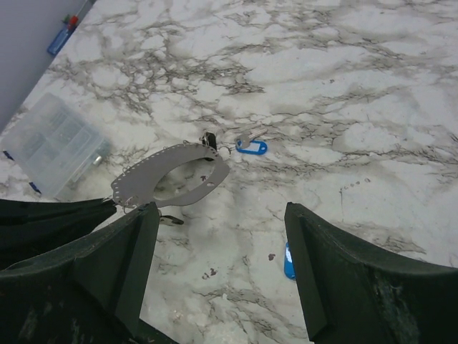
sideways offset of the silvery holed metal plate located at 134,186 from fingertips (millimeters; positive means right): -109
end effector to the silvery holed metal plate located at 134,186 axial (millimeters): 122
